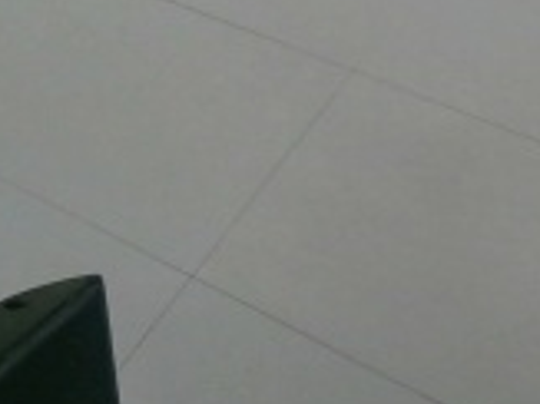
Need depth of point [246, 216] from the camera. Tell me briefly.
The range from the camera to point [246, 216] is 22.7 cm.
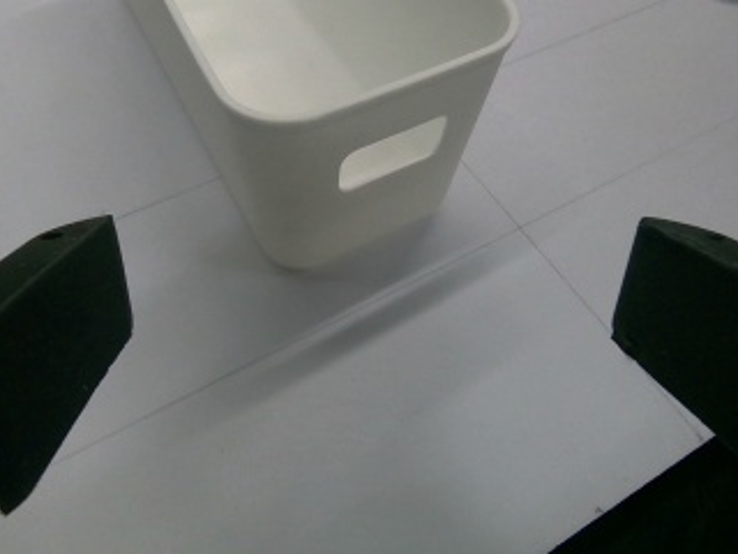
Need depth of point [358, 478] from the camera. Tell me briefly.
The range from the camera to point [358, 478] is 17.8 cm.
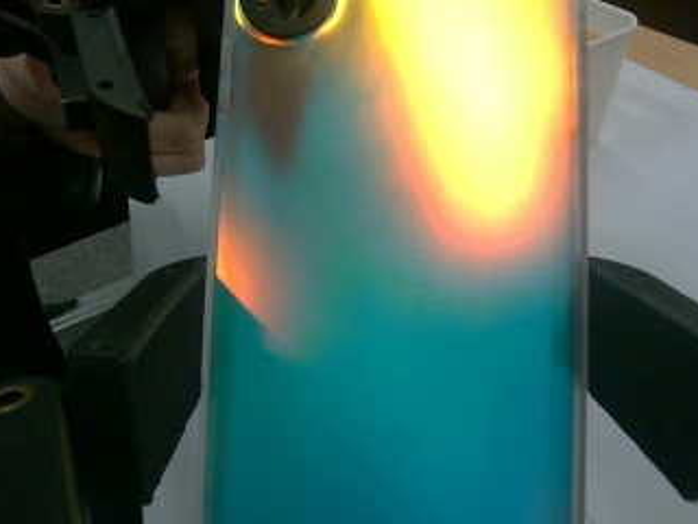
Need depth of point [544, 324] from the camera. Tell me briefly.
The range from the camera to point [544, 324] is 7.9 cm.
